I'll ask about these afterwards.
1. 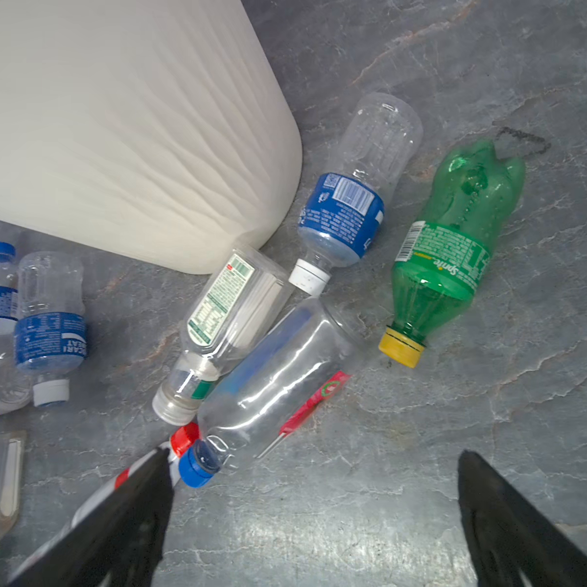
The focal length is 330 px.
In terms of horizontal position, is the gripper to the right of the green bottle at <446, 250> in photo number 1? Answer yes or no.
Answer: no
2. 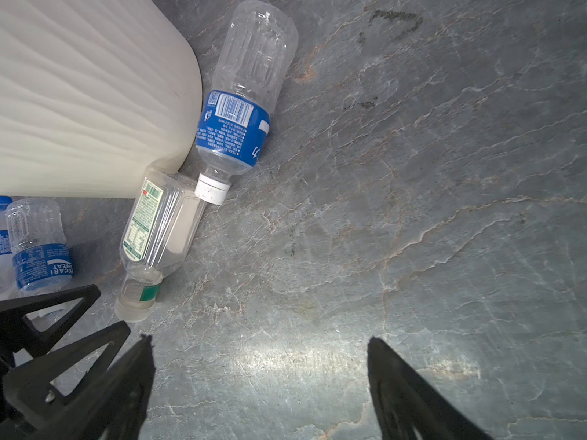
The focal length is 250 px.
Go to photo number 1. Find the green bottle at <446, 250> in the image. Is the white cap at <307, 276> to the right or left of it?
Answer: left
